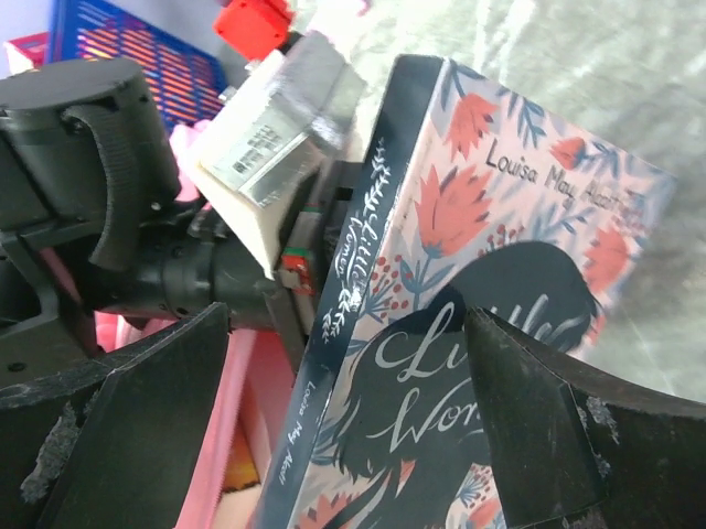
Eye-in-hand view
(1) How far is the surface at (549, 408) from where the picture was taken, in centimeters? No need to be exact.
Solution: Approx. 8 cm.
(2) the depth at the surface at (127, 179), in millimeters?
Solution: Approx. 162 mm.
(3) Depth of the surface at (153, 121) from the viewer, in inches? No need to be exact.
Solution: Approx. 7 in.
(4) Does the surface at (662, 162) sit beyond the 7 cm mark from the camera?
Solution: Yes.
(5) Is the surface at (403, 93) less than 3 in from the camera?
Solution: No.
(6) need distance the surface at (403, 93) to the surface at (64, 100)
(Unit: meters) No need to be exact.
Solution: Approx. 0.12 m.
